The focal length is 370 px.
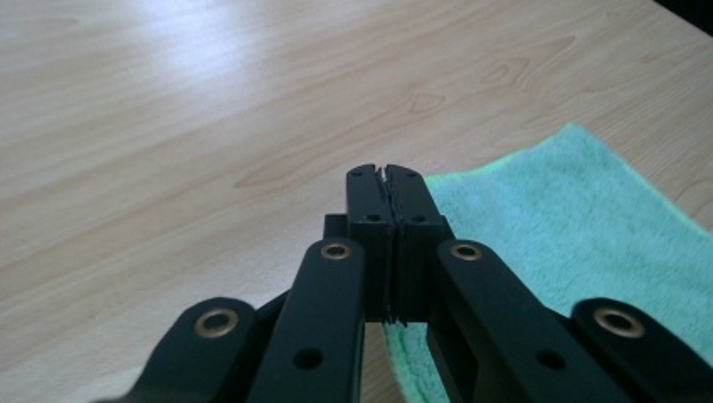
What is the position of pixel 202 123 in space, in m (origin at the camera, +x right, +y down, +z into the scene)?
(-0.091, -0.046, 0.215)

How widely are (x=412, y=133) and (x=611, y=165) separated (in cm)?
14.0

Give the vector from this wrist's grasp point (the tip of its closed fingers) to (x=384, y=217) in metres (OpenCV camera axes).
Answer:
(-0.003, 0.002, -0.021)

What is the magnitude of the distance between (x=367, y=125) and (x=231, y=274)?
12.3 cm

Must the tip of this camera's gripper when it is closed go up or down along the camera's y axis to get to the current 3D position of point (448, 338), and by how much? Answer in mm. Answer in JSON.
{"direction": "down", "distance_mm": 27}

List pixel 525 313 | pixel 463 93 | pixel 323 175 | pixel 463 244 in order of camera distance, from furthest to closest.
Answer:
pixel 463 93, pixel 323 175, pixel 463 244, pixel 525 313

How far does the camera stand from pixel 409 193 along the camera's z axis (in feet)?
0.338

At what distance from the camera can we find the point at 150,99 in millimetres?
219

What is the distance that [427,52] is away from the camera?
0.283m

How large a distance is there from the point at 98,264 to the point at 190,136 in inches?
3.25

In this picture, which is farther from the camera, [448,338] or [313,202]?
[313,202]

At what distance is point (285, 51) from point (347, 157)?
3.98 inches

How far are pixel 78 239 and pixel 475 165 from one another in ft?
0.716

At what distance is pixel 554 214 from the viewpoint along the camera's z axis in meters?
0.219

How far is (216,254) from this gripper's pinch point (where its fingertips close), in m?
0.104

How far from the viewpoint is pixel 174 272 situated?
16.9cm

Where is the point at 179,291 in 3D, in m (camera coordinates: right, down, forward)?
(-0.081, 0.041, 0.165)

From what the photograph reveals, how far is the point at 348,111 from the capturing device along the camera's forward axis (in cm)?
23.8

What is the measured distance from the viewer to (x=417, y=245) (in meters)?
0.087

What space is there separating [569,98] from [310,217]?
0.744 feet

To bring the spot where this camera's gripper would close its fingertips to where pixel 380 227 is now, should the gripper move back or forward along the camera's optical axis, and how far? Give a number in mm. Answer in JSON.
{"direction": "back", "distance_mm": 24}

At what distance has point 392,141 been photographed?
0.230 metres

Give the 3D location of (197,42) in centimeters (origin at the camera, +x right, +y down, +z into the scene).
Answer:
(-11.0, -11.0, 25.0)

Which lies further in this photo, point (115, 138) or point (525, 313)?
point (115, 138)

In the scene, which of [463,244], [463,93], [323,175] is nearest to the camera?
[463,244]

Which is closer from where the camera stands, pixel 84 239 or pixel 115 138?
pixel 84 239

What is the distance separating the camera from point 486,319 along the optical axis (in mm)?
59
